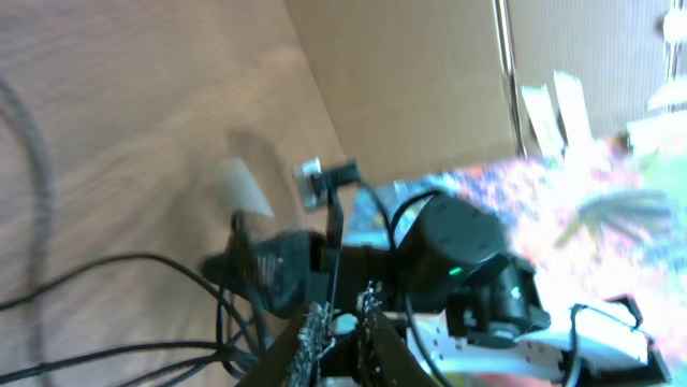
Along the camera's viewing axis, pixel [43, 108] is 27 cm out.
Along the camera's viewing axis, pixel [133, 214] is 32 cm out.
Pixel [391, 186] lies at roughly 100 cm from the camera.
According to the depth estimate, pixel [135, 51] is 36 cm from the camera.
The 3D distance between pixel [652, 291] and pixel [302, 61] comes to 122 cm.
